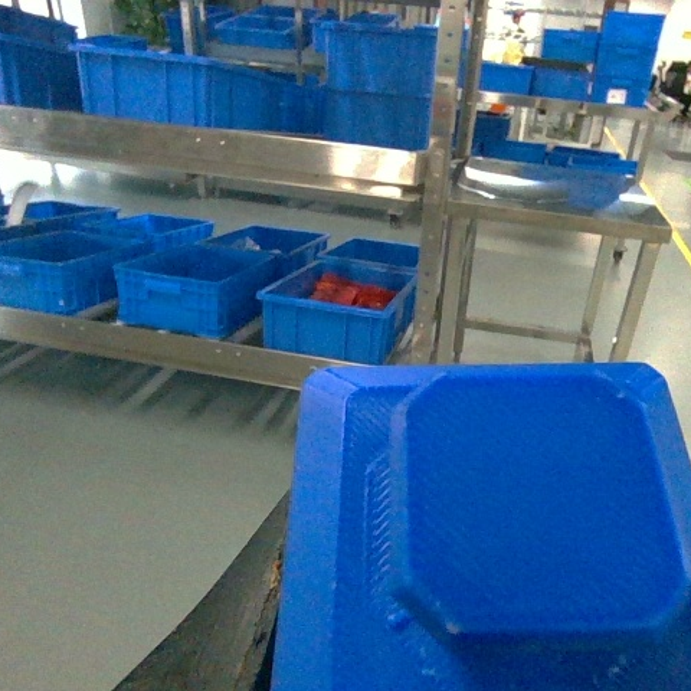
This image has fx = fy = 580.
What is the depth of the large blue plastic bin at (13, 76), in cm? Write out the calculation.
True size ≈ 14.7 cm
Edge pixels: (11, 103), (17, 38)
Size in the image = √((17 - 11)² + (103 - 38)²) = 65 px
Depth = focal length × true size / size in the image = 580 × 14.7 / 65 = 131.2 cm
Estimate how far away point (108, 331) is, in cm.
158.8
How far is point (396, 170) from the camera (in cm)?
123.8
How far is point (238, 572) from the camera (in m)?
0.07
